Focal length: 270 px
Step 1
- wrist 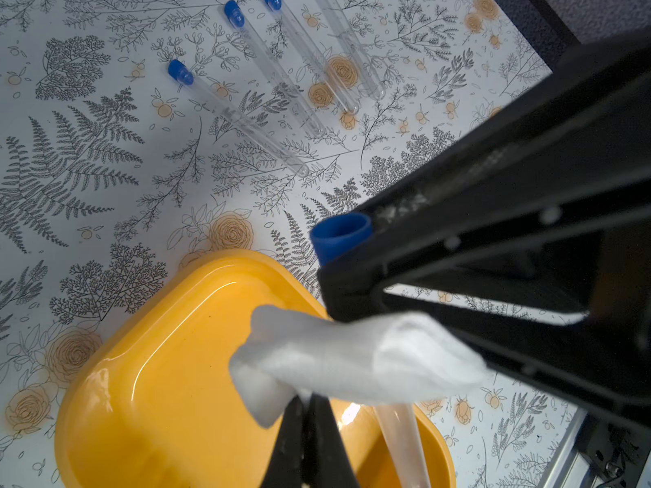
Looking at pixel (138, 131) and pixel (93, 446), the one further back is pixel (138, 131).
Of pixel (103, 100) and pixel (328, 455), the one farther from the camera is pixel (103, 100).
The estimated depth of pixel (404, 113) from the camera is 33.1 cm.
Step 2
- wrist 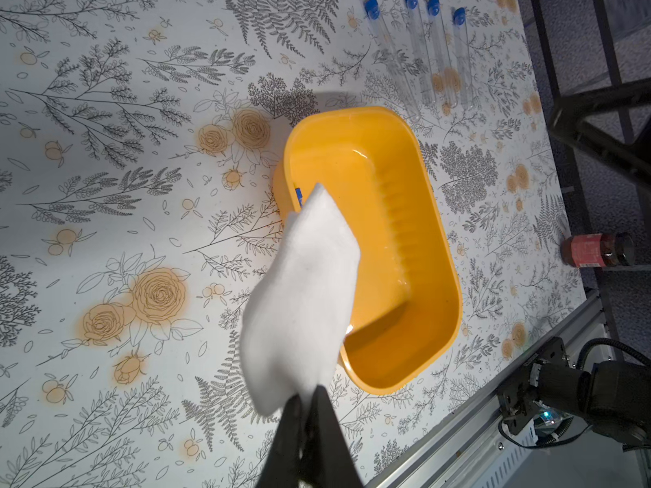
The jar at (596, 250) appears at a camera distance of 53.4 cm.
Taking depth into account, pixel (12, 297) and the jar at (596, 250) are 79.0 cm apart.
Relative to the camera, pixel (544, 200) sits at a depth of 57.0 cm.
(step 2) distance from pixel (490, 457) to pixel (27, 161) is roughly 61.3 cm
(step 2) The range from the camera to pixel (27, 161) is 18.5 cm.
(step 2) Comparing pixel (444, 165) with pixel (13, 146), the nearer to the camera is pixel (13, 146).
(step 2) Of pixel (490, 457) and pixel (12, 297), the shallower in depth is pixel (12, 297).
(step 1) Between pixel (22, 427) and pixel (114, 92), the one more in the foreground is pixel (22, 427).
